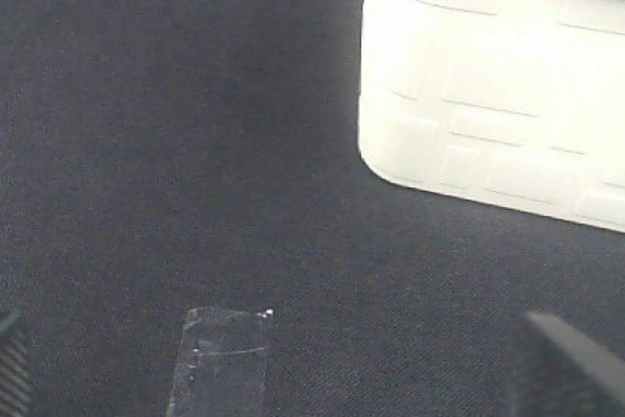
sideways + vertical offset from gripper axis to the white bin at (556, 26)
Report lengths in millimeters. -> right by 121; up by 18
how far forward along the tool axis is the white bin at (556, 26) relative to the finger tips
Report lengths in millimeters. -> 203
